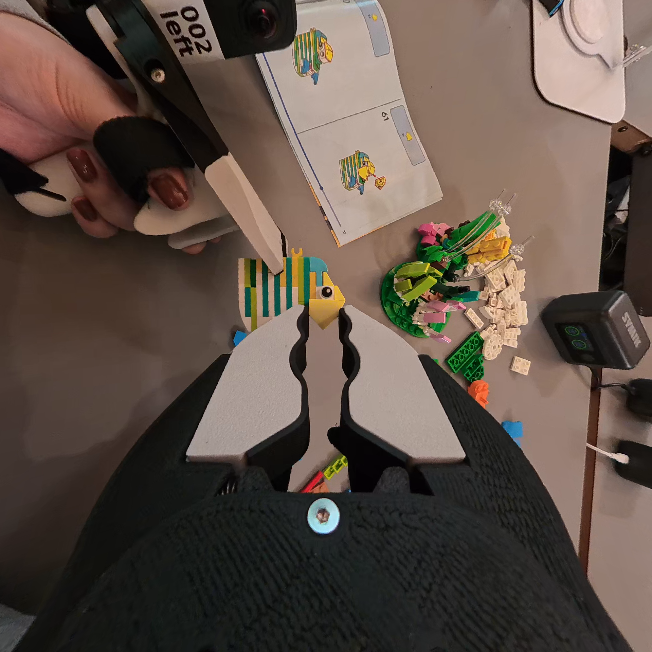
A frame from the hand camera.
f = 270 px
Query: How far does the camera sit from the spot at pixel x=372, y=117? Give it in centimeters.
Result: 24.9
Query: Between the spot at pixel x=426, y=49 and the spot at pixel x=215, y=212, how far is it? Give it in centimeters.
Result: 29.6
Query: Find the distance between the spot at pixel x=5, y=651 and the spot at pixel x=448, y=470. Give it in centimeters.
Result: 29.2
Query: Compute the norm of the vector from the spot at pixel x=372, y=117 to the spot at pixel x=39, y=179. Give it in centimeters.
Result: 24.7
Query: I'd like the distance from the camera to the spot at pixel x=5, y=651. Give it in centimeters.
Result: 16.4
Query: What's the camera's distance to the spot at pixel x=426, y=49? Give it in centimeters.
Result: 27.0
